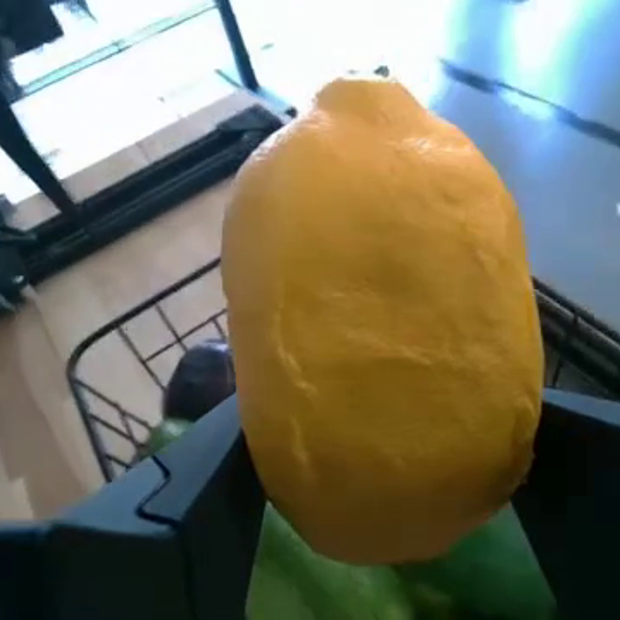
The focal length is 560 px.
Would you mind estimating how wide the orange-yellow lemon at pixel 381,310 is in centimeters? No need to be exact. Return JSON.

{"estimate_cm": 4}

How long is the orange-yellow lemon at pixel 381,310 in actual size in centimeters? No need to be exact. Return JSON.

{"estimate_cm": 7}

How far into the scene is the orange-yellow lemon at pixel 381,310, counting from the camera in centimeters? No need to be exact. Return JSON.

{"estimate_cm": 8}

